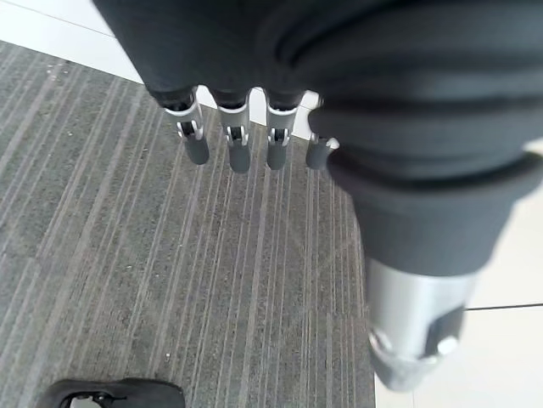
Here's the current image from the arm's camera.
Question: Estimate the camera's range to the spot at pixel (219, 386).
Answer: About 0.451m.

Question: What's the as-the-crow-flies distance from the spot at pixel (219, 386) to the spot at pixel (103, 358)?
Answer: Looks like 0.187m.

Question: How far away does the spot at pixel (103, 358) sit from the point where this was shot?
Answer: Maybe 0.411m.

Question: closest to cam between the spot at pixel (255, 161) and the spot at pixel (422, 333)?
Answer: I'd say the spot at pixel (422, 333).

